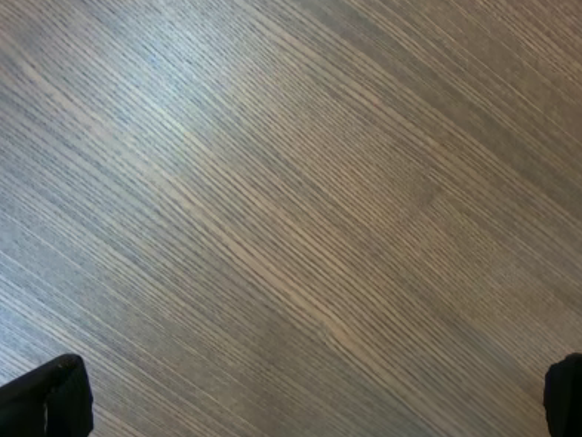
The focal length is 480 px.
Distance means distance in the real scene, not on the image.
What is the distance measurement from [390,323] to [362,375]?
3.1cm

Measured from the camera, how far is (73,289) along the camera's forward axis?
25.0cm

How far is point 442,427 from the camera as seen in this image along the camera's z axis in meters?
0.26

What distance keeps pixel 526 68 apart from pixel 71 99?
0.781 ft

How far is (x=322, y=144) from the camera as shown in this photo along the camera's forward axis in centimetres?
25.0

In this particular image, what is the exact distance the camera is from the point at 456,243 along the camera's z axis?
25.3 centimetres

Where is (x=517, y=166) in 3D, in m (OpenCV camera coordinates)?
(0.123, -0.028, 0.252)

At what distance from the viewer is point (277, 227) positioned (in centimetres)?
25.1

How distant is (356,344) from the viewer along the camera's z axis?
0.835 feet

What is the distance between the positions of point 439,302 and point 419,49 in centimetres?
13.6

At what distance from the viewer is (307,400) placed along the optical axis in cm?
25.5

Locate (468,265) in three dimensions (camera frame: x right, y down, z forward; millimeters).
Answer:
(96, 26, 254)

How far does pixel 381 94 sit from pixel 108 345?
191mm

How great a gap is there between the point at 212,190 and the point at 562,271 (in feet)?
0.64

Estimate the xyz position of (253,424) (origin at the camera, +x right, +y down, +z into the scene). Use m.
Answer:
(-0.019, 0.108, 0.255)

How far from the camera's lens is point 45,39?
24.5 centimetres

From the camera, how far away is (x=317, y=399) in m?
0.26

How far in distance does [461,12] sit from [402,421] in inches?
8.75
